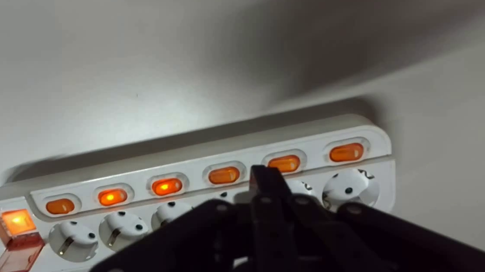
What's the minimum gripper opening that fits around the lit main switch? Give it in centimetres. Roughly is fine. Digits only. 2
